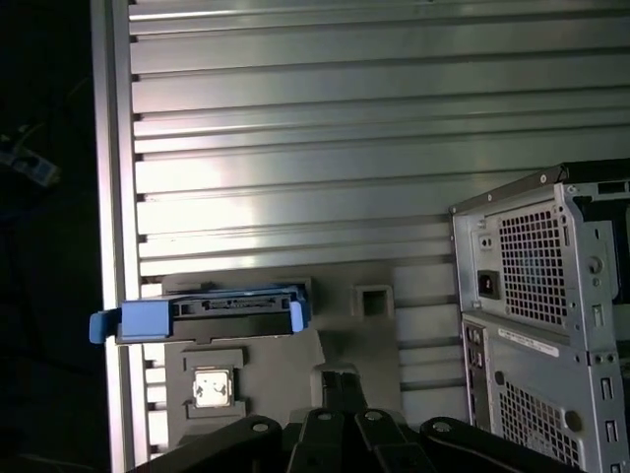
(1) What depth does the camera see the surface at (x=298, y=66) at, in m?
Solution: About 0.385 m from the camera.
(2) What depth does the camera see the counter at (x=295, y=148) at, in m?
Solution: About 0.380 m from the camera.
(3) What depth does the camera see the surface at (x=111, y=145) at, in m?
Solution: About 0.376 m from the camera.
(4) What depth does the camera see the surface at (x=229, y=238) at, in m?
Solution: About 0.374 m from the camera.
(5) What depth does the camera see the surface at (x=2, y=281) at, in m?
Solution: About 1.152 m from the camera.
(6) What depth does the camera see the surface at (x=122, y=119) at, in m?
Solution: About 0.376 m from the camera.
